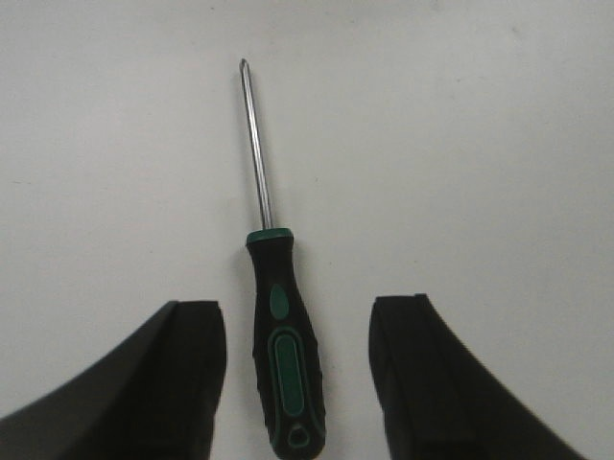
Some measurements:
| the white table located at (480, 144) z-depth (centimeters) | 28.5 |
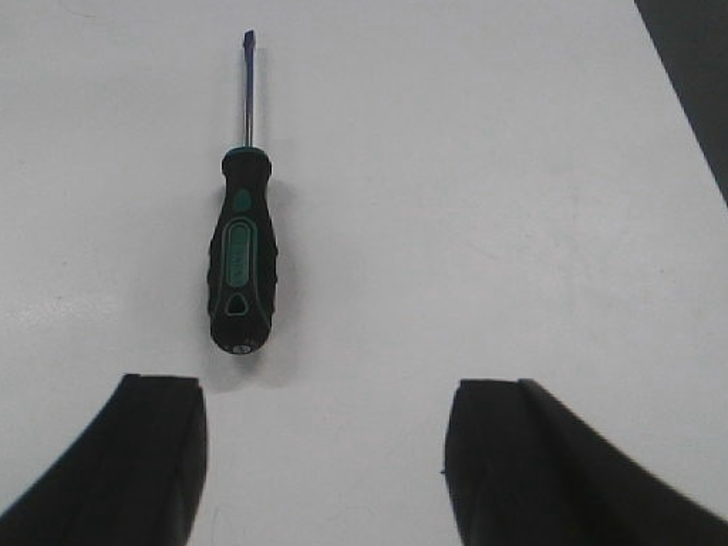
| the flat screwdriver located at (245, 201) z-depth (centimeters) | 33.1 |
